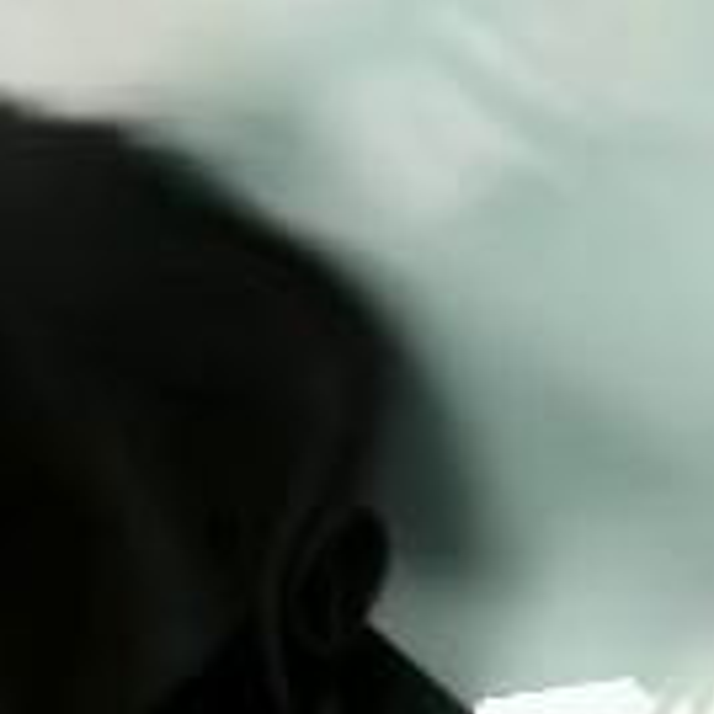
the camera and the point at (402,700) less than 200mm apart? Yes.
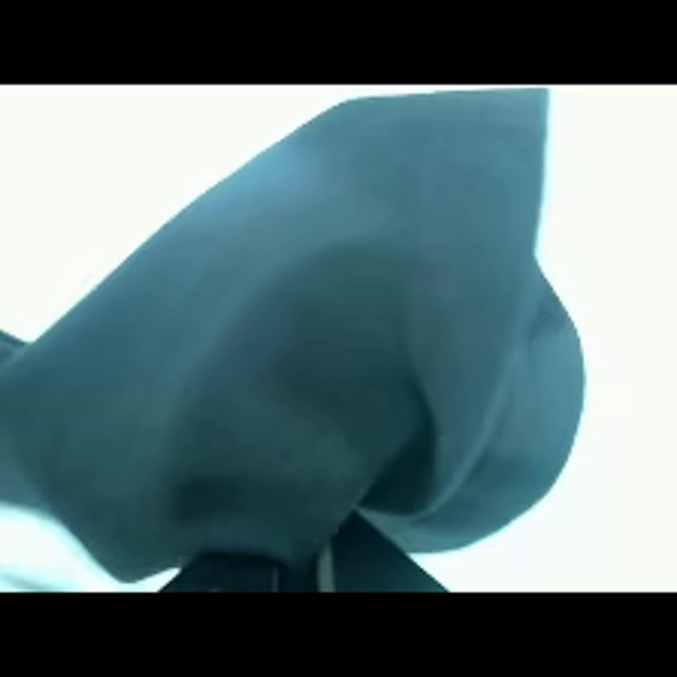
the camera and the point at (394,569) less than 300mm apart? Yes.
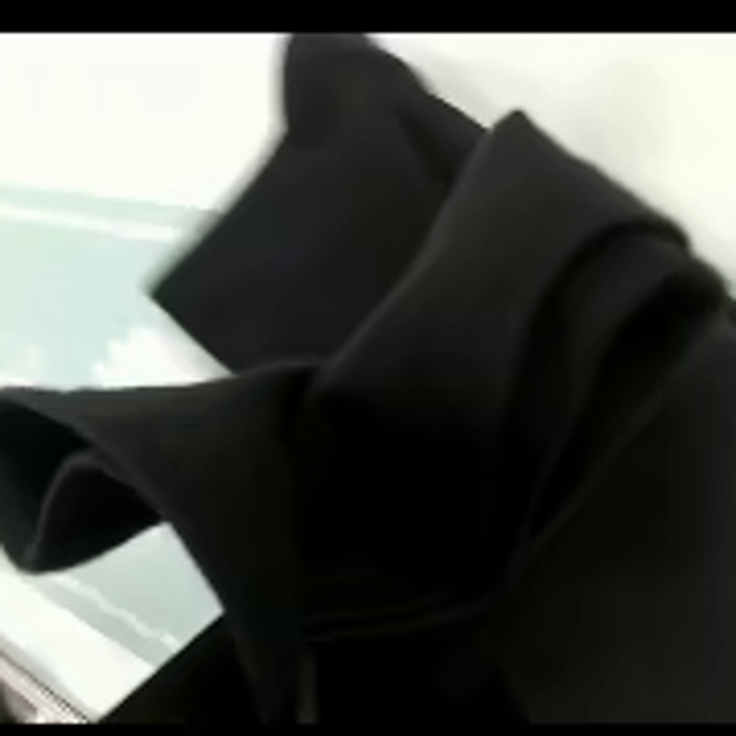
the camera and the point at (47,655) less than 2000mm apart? Yes.
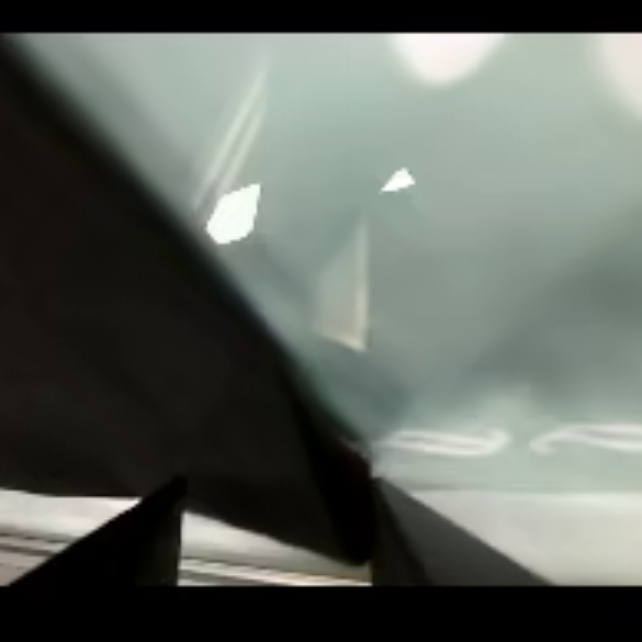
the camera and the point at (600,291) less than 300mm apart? Yes.
